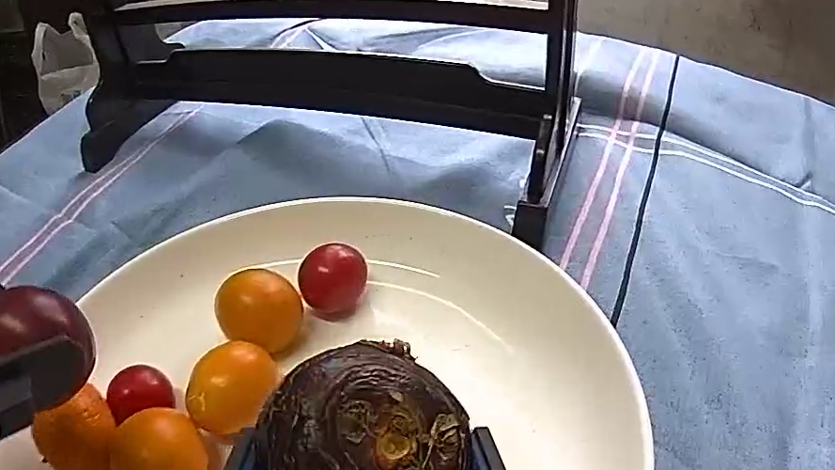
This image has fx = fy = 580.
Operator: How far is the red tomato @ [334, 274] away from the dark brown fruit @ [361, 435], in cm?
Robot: 15.4cm.
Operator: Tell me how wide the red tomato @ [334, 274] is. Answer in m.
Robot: 0.030m.
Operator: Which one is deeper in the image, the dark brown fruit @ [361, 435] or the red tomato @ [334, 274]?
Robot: The red tomato.
